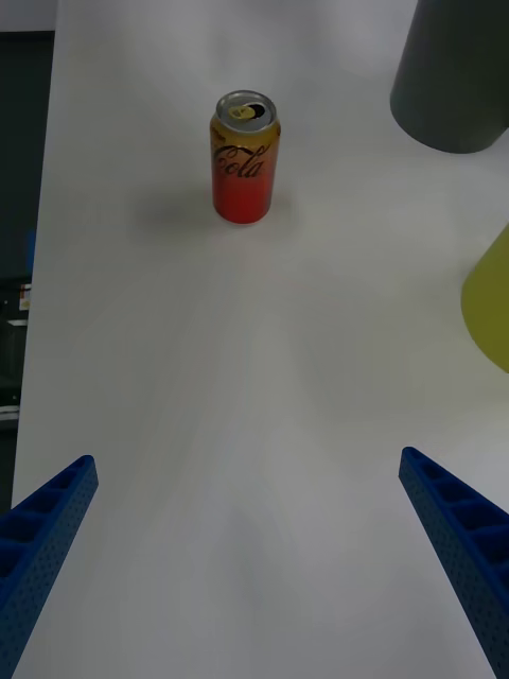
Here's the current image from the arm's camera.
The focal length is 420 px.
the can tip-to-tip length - 127 millimeters
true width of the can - 62 millimeters
